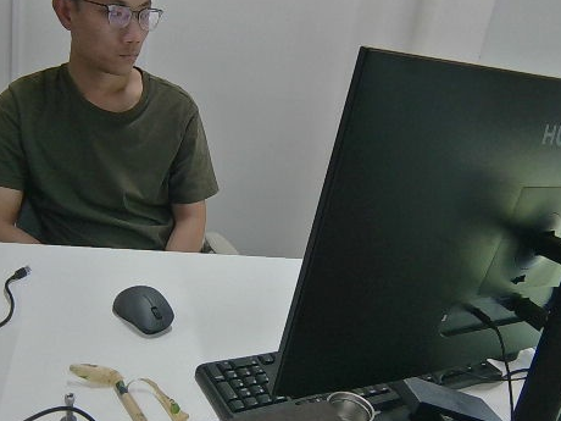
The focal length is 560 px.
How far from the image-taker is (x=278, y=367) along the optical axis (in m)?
0.51

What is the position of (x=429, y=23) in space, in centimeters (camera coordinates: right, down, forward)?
(50.5, -63.1, 194.0)

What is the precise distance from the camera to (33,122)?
1162 millimetres

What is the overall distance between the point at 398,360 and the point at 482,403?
24.9cm

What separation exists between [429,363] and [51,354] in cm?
47.4

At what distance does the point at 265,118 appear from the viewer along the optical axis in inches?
91.46

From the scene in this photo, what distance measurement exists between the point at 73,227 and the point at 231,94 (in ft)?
3.87

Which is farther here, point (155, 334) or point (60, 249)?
point (60, 249)

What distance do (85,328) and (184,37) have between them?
1.57 meters

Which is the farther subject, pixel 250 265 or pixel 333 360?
pixel 250 265

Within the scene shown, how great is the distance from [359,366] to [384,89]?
270mm

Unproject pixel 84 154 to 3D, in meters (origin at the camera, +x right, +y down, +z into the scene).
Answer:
(-0.415, -0.119, 1.190)

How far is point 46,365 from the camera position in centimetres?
70.1

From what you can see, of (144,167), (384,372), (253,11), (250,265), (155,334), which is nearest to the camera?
(384,372)

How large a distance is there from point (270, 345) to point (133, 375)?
20.9cm

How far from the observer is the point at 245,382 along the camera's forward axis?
711 millimetres

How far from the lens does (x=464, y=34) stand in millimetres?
1763

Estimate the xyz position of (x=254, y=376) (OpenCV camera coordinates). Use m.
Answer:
(-0.034, 0.215, 0.725)

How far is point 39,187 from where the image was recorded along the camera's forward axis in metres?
1.18

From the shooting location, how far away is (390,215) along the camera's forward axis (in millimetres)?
473

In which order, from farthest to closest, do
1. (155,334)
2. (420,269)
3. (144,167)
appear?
(144,167) > (155,334) > (420,269)

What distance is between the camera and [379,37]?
1.96 meters
